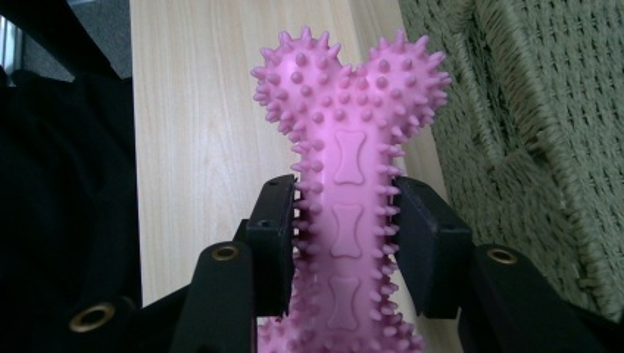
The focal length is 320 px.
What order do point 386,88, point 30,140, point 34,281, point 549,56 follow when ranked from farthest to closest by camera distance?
point 30,140
point 34,281
point 549,56
point 386,88

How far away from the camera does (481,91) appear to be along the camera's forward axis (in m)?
0.176

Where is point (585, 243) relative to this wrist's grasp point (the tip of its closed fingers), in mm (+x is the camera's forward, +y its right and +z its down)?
(4, 91, 18)

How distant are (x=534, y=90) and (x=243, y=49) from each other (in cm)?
23.2

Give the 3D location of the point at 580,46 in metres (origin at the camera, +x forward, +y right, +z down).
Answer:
(0.249, 0.210, -0.102)

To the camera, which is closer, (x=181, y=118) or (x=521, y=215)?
(x=521, y=215)

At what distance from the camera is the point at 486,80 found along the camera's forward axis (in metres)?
0.172

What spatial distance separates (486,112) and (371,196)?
12.9 centimetres

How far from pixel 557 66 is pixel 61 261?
463mm

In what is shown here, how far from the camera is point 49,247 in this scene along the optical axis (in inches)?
11.77

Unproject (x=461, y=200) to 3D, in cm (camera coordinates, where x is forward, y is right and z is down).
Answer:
(21.5, 10.1, 1.7)

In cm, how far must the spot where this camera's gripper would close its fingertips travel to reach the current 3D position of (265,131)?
16.6

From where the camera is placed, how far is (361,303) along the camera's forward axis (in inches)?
3.02

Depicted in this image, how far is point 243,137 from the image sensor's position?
26.7cm

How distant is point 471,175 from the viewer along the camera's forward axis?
19.6 cm

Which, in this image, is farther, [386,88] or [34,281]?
[34,281]

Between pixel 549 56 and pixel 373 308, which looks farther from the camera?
pixel 549 56

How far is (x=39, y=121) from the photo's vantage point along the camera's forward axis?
0.346 metres

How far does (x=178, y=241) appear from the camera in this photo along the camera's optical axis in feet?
0.831

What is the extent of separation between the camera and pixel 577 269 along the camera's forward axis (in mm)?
122

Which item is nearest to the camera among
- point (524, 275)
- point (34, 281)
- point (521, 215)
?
point (524, 275)

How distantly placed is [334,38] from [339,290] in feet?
0.820

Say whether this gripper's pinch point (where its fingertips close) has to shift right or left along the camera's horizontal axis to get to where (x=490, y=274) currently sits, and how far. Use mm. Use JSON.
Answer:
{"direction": "right", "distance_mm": 25}

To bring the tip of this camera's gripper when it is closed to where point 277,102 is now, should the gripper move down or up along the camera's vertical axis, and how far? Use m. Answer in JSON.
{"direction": "up", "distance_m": 0.026}

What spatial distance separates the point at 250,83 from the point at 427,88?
0.219 meters

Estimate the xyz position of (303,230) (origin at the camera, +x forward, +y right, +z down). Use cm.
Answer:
(8.1, -0.2, 1.4)
